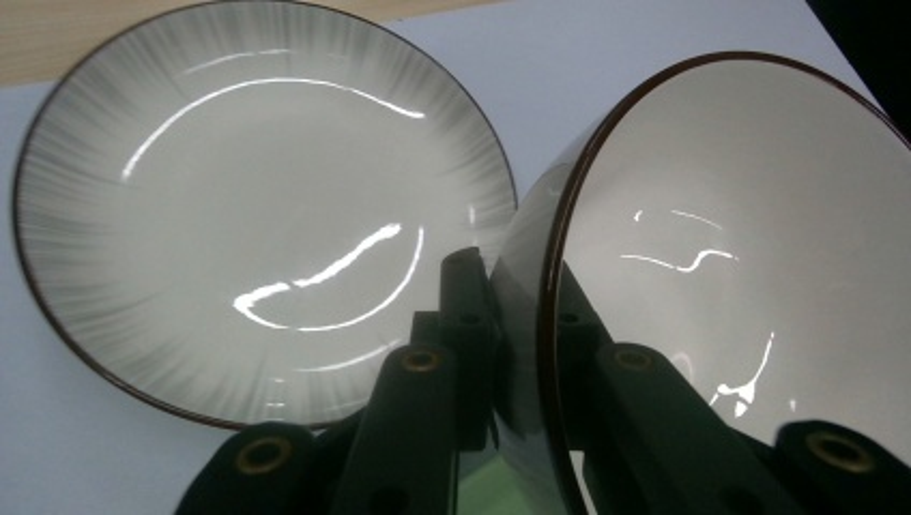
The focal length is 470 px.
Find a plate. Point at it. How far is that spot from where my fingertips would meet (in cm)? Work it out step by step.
Where the fingertips would meet: at (497, 284), depth ~ 11.2 cm
Plate: at (263, 168), depth ~ 20.0 cm
Ahead = object depth - fingertip depth = 20.0 - 11.2 = 8.8 cm
Right of the fingertips ~ -9.3 cm
Down from the fingertips ~ -4.5 cm
Straight-line distance = sqrt(ahead**2 + right**2 + down**2) = sqrt(8.8**2 + (-9.3)**2 + (-4.5)**2) = 13.6 cm
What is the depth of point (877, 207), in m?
0.108
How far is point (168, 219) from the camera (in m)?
0.181
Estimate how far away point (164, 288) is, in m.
0.173
